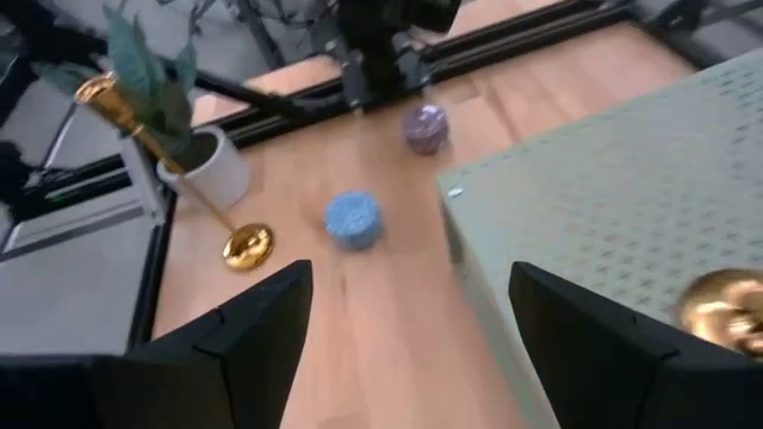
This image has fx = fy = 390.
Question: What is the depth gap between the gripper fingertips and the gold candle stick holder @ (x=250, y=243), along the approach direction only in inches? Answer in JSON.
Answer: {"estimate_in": 13.2}

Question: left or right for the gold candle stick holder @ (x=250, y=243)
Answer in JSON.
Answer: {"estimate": "left"}

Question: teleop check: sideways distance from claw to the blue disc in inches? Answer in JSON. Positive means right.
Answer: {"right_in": -1.6}

